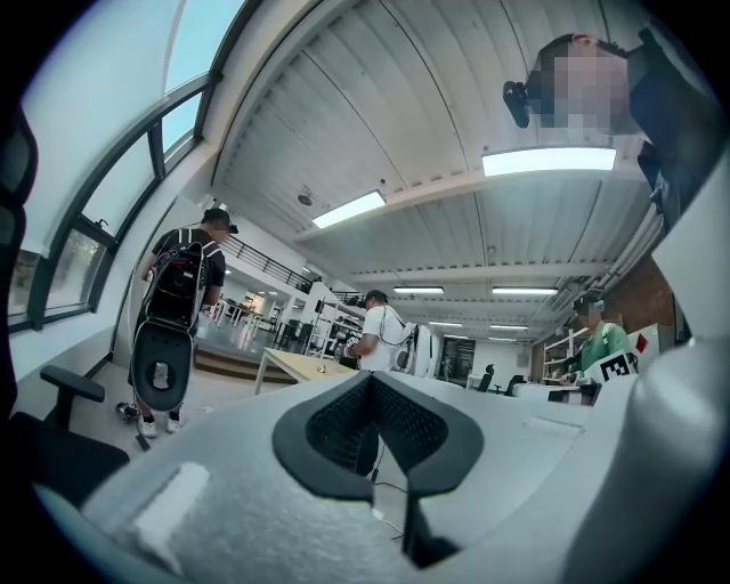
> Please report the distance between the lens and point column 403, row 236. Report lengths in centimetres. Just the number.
278.1
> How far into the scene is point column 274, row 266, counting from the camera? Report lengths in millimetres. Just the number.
4062
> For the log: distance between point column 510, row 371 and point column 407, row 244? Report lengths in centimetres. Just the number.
475.3
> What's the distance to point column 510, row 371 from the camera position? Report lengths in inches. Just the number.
150.7
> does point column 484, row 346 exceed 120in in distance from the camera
Yes.
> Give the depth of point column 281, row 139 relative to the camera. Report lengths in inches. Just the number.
60.7
